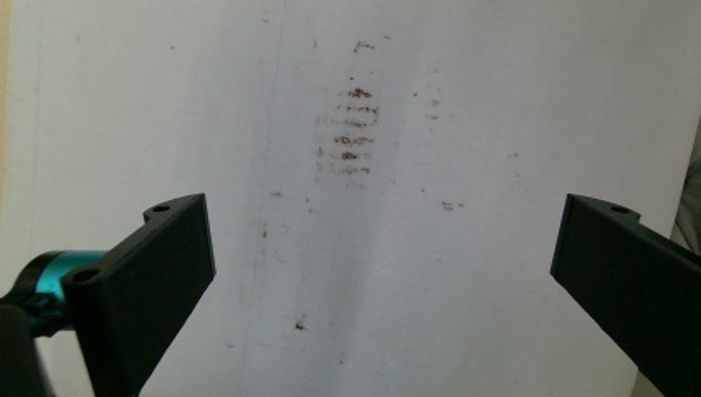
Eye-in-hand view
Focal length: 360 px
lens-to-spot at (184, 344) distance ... 282 millimeters
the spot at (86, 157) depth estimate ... 271 millimeters
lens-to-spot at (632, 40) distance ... 249 millimeters
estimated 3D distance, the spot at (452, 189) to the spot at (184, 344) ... 240 millimeters
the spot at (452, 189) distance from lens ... 262 millimeters
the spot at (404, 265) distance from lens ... 269 millimeters
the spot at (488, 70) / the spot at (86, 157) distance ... 305 millimeters
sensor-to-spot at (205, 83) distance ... 263 millimeters
